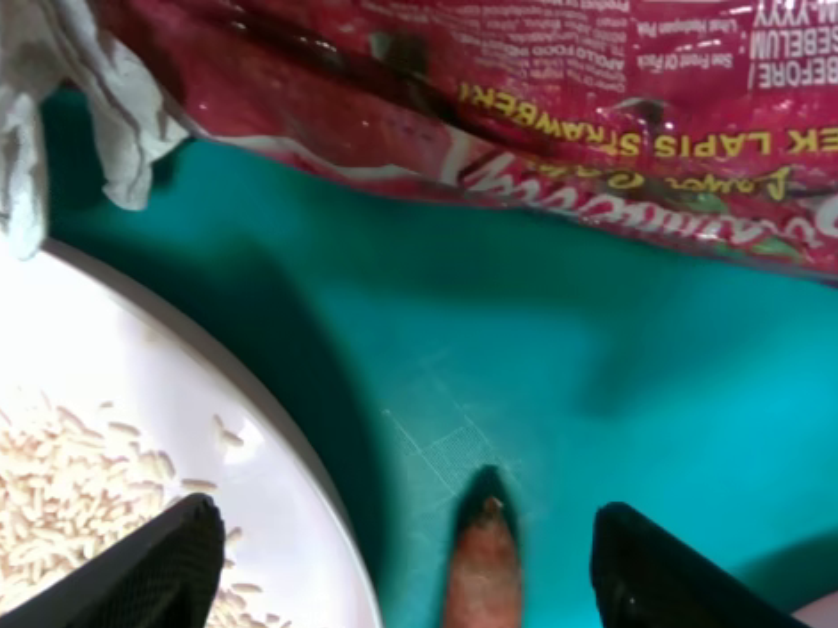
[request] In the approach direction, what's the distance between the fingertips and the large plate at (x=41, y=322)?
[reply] I'd say 0.028 m.
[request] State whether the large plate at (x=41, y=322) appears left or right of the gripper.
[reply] That's left.
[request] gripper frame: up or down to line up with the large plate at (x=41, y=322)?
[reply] The gripper should go up.
